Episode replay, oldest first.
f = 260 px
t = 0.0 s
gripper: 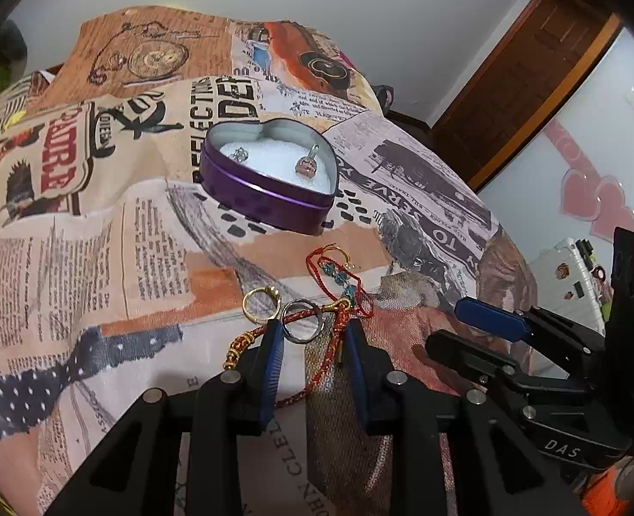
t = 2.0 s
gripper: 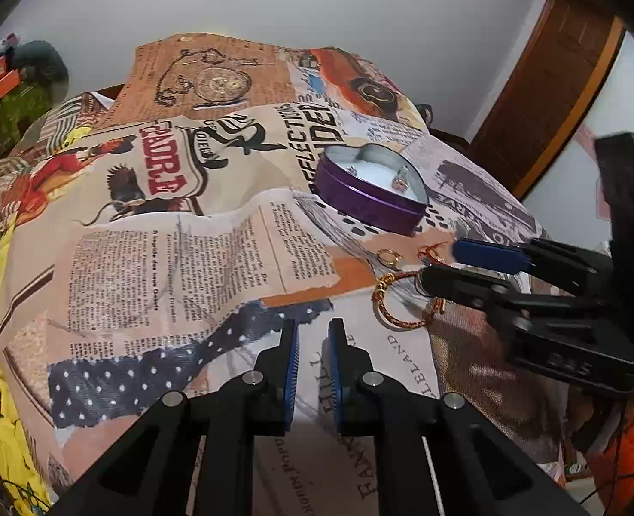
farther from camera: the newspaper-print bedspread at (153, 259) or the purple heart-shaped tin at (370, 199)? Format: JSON {"answer": "purple heart-shaped tin"}
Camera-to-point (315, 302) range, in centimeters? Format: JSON {"answer_cm": 15.0}
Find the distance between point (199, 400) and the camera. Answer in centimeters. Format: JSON {"answer_cm": 6.6}
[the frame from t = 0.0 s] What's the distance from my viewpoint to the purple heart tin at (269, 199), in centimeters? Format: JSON {"answer_cm": 15.2}
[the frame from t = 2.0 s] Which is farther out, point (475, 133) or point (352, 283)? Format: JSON {"answer": "point (475, 133)"}
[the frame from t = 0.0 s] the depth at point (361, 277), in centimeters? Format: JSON {"answer_cm": 17.4}
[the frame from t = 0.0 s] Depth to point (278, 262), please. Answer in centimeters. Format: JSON {"answer_cm": 14.8}
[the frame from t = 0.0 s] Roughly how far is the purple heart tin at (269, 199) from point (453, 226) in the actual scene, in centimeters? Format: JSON {"answer_cm": 18.8}
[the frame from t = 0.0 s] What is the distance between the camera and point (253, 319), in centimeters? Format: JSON {"answer_cm": 12.3}
